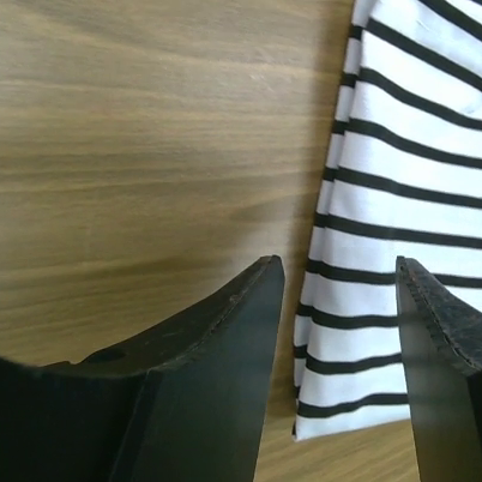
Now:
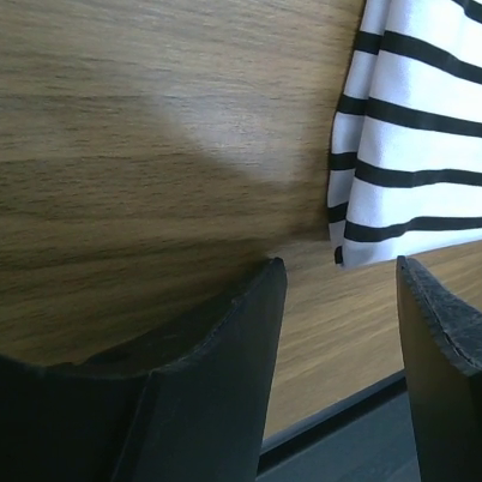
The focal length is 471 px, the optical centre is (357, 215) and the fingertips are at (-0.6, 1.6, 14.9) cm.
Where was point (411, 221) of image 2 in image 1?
[366, 399]
